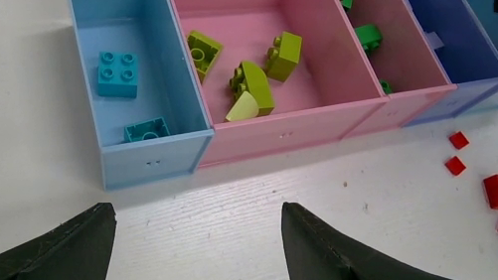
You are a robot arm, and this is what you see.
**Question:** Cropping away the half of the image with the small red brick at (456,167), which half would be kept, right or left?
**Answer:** Left.

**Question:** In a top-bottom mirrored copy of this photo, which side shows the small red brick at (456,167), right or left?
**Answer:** Right.

